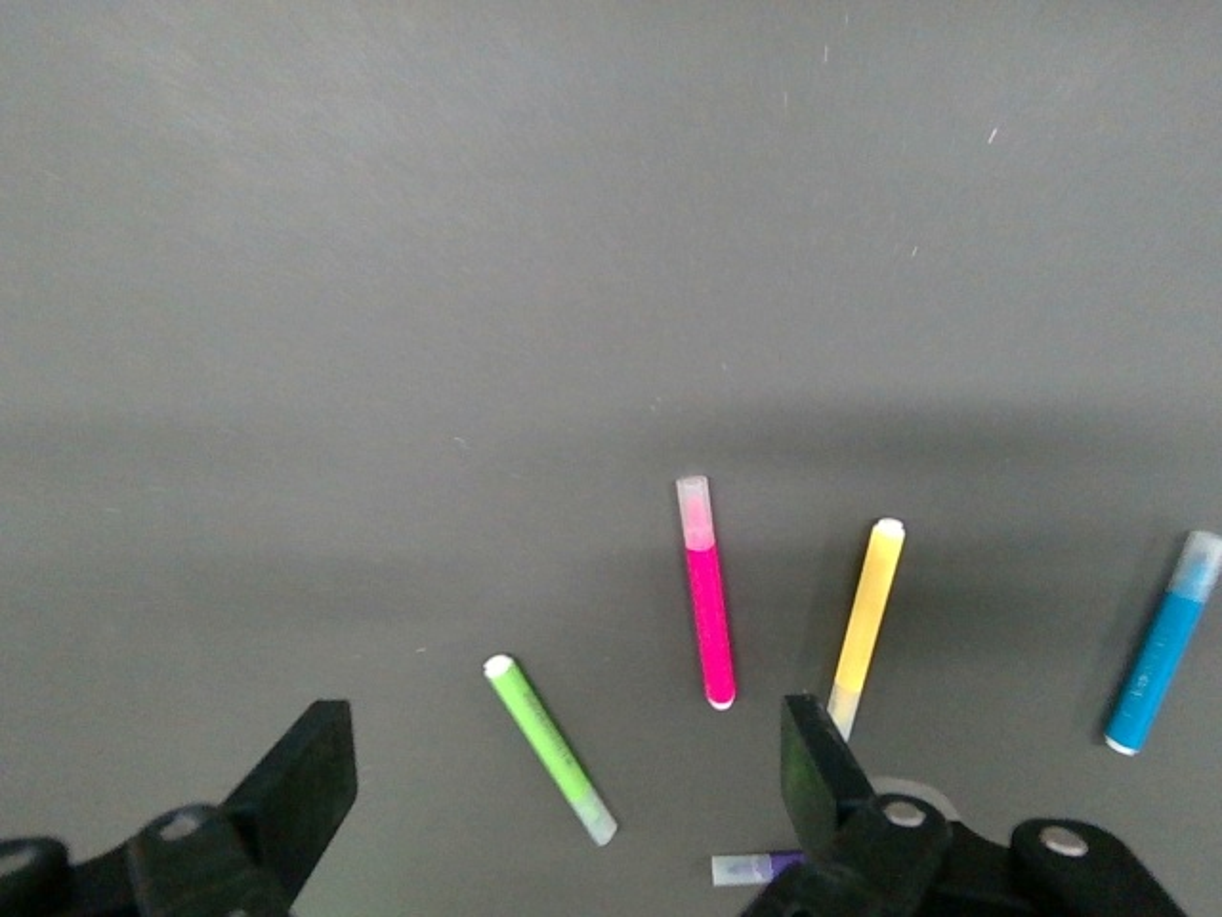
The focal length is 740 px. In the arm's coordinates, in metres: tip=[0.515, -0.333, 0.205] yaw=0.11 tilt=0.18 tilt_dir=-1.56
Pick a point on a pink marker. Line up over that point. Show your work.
Pink marker: at (707, 593)
Spot straight below the gripper: (603, 473)
Gap right in the picture ≈ 0.051 m
Gap up in the picture ≈ -0.063 m
Picture right, in the arm's axes = (cos(yaw), sin(yaw)) = (cos(0.11), sin(0.11)) = (0.994, 0.110)
Picture up, in the arm's axes = (-sin(yaw), cos(yaw)) = (-0.110, 0.994)
Move = gap right * picture right + gap up * picture up = 0.051 * (0.994, 0.110) + (-0.063) * (-0.110, 0.994) = (0.058, -0.057) m
Target = tip + move = (0.515, -0.333) + (0.058, -0.057) = (0.573, -0.390) m
Distance to move = sqrt(0.058^2 + (-0.057)^2) = 0.081 m
Lined up before moving (within 0.02 m)? 0.081 >= 0.02, so no
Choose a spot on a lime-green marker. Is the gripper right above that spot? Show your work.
Lime-green marker: at (548, 749)
Spot straight below the gripper: (603, 473)
Gap right in the picture ≈ -0.036 m
Gap up in the picture ≈ -0.158 m
Picture right, in the arm's axes = (cos(yaw), sin(yaw)) = (cos(0.11), sin(0.11)) = (0.994, 0.110)
Picture up, in the arm's axes = (-sin(yaw), cos(yaw)) = (-0.110, 0.994)
Move = gap right * picture right + gap up * picture up = -0.036 * (0.994, 0.110) + (-0.158) * (-0.110, 0.994) = (-0.018, -0.161) m
Target = tip + move = (0.515, -0.333) + (-0.018, -0.161) = (0.497, -0.494) m
Distance to move = sqrt((-0.018)^2 + (-0.161)^2) = 0.162 m
Lined up (within 0.02 m)? 0.162 >= 0.02, so no
